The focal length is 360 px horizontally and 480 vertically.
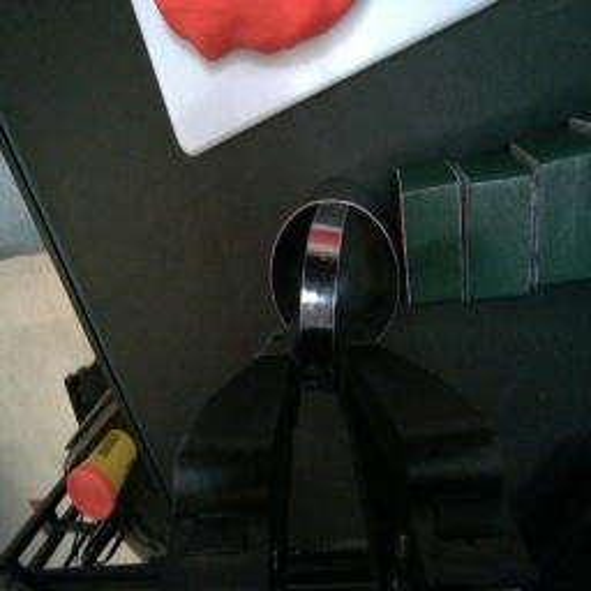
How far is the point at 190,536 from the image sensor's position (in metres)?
0.07

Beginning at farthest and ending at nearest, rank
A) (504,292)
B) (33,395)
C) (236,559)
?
1. (33,395)
2. (504,292)
3. (236,559)

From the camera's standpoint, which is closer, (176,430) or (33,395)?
(176,430)

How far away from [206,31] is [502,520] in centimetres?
16.2

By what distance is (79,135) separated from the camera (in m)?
0.19

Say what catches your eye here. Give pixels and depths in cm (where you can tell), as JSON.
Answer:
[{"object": "metal ring", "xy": [335, 275]}, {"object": "mat", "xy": [234, 100], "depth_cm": 16.4}]

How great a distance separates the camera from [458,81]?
0.14m

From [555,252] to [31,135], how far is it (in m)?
0.25

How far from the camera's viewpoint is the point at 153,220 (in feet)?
0.62

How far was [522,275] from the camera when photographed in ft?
0.42

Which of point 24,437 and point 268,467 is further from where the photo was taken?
point 24,437

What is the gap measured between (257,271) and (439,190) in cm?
9.3

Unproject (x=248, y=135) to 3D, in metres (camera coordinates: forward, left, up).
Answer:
(0.168, 0.023, 0.055)

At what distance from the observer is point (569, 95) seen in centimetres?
13.7

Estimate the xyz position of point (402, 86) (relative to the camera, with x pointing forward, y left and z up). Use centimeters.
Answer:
(14.8, -4.3, 6.4)

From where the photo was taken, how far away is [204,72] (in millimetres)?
163

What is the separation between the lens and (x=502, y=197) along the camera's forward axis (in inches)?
4.90

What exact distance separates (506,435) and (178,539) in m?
0.18
